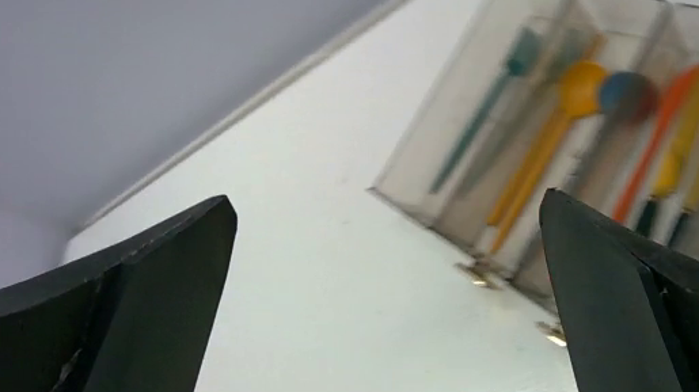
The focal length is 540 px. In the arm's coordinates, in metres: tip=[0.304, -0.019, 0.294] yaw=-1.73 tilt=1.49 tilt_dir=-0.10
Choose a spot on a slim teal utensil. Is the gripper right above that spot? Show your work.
Slim teal utensil: pixel (521, 56)
Spot straight below the gripper: (661, 359)
Gap right in the image ≈ -0.051 m
Gap up in the image ≈ 0.266 m
Image right, in the arm's axes = (cos(yaw), sin(yaw)) = (cos(-1.73), sin(-1.73)) = (-0.159, -0.987)
Image up, in the arm's axes = (-sin(yaw), cos(yaw)) = (0.987, -0.159)
Move = gap right × image right + gap up × image up = -0.051 × (-0.159, -0.987) + 0.266 × (0.987, -0.159) = (0.271, 0.008) m
New position = tip + move = (0.304, -0.019) + (0.271, 0.008) = (0.575, -0.011) m
Distance to move = √(0.271² + 0.008²) = 0.271 m
Lined up (within 0.02 m)? 0.271 ≥ 0.02, so no
